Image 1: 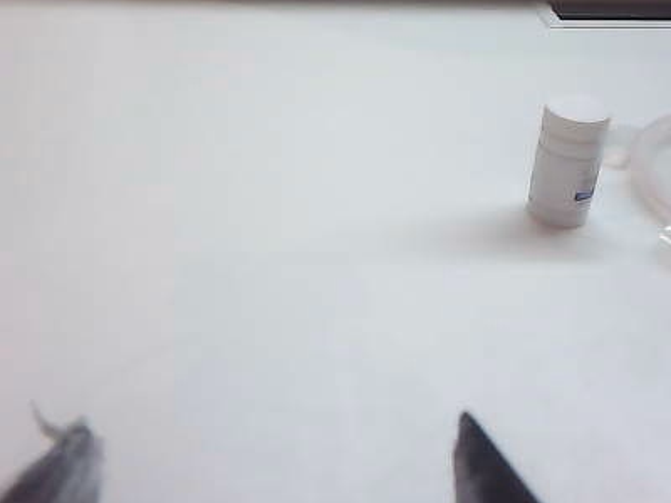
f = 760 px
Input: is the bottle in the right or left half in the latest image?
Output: Right.
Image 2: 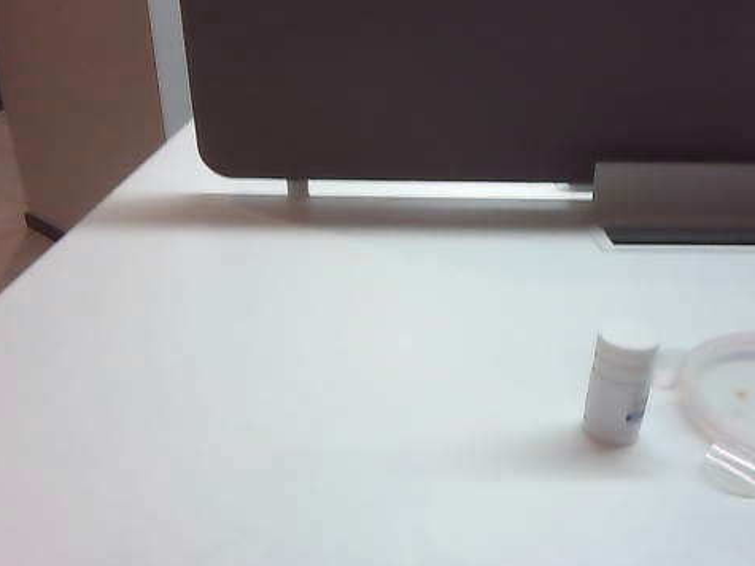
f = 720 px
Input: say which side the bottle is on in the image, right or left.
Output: Right.
